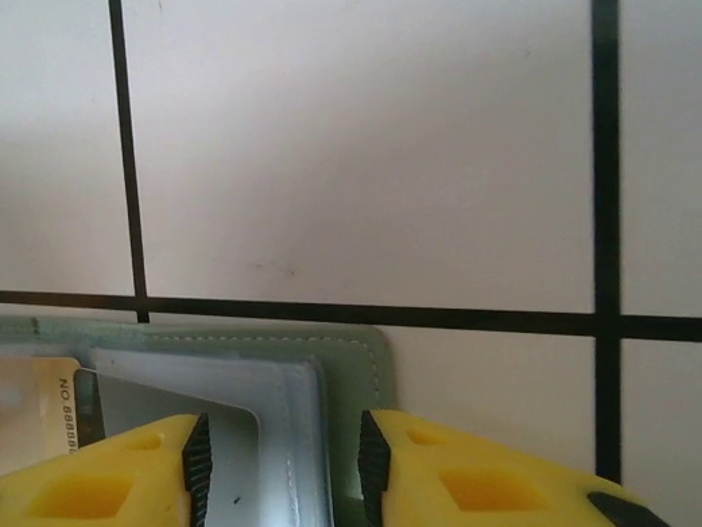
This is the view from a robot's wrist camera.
Q: Ignoring left-right and up-down, how far ahead of the fingers along the gripper's pointing direction is the tan credit card?
(A) 44 mm (B) 27 mm
A: A
Q: In this wrist-cam shot, is the tan credit card right of the fingers?
(A) Yes (B) No
A: B
